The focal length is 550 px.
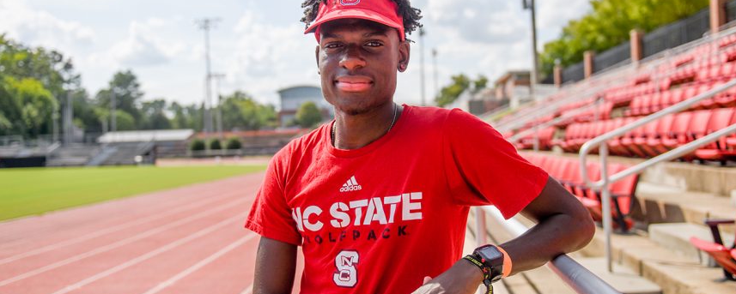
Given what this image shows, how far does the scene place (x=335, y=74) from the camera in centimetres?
159

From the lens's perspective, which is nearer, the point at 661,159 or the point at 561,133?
the point at 661,159

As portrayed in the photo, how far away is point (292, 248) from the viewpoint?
5.68 ft

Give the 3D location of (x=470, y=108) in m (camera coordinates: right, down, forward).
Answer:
(6.78, -2.56, 36.29)

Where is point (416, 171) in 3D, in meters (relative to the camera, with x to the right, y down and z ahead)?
(0.13, 0.07, 1.50)

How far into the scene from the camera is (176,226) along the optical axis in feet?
33.1

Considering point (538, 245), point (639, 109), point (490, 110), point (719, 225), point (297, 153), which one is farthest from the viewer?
point (490, 110)

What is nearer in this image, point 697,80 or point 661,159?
point 661,159

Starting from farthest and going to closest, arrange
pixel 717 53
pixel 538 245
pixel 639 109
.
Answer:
pixel 717 53 → pixel 639 109 → pixel 538 245

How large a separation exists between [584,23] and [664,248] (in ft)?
137

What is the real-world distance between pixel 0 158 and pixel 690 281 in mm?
42002

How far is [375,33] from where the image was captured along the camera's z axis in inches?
61.5

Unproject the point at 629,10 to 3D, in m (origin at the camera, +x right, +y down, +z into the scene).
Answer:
(17.64, -9.22, 36.60)

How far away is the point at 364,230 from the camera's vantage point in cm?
152

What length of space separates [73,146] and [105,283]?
161ft

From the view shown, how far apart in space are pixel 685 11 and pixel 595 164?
33202 mm

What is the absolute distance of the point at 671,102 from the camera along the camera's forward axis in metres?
8.99

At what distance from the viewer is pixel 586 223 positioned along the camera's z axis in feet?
4.53

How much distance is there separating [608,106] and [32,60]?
162 feet

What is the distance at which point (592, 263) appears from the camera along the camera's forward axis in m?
4.34

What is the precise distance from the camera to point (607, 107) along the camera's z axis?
11719 mm

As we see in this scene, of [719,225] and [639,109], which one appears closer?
[719,225]

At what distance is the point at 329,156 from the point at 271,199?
235 mm
